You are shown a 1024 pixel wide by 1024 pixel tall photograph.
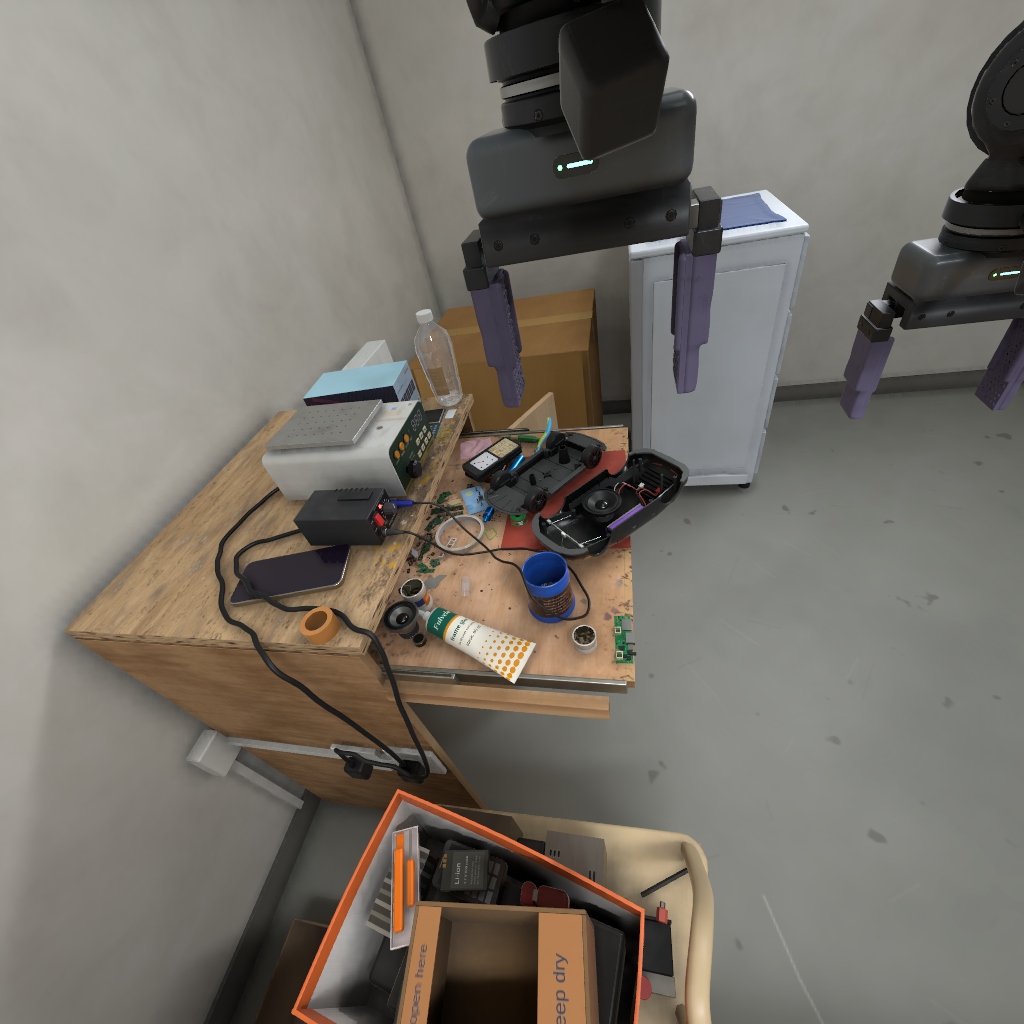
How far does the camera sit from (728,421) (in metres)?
1.434

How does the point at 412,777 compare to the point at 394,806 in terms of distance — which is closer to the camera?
the point at 394,806

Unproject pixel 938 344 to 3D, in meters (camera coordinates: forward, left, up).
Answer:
(1.699, -1.599, 0.628)

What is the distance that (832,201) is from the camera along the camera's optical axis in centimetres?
146.3

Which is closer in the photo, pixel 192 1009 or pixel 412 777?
pixel 412 777

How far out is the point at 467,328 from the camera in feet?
5.066

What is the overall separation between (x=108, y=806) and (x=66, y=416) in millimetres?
572

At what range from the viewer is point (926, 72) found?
1242 mm

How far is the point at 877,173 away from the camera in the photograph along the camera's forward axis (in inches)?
55.10

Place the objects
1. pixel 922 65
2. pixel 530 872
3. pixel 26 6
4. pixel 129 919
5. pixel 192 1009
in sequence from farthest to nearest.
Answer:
1. pixel 922 65
2. pixel 192 1009
3. pixel 129 919
4. pixel 26 6
5. pixel 530 872

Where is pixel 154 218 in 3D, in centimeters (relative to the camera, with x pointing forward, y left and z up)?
(75.9, 59.9, 49.2)

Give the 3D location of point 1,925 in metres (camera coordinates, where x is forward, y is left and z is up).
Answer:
(0.557, 0.627, -0.508)

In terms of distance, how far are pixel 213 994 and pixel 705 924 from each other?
98.2cm

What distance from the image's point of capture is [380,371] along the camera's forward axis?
815 mm

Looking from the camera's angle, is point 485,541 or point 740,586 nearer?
point 485,541

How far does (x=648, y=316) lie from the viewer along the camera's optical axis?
1.262m

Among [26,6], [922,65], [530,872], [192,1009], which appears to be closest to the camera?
[530,872]

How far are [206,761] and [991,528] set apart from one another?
6.654 ft

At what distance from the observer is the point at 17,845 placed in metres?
0.573

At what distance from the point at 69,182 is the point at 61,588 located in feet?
1.880

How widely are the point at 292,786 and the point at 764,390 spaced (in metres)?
1.630

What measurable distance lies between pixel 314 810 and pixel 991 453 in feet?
7.579

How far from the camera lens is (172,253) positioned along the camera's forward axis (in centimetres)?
78.8
